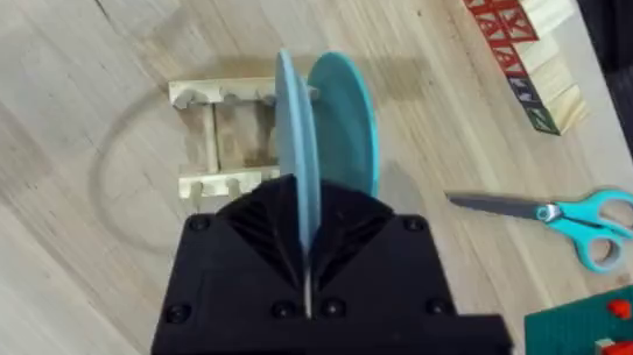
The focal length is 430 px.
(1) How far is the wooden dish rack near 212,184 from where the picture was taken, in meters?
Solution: Roughly 0.307 meters.
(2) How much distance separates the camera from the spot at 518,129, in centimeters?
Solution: The spot at 518,129 sits about 36.7 centimeters away.
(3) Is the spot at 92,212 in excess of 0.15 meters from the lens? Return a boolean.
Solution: True
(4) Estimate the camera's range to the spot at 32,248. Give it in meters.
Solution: Roughly 0.307 meters.
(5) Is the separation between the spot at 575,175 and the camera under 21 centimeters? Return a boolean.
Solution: False
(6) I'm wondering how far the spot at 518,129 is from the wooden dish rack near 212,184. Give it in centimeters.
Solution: Looks like 25.8 centimeters.
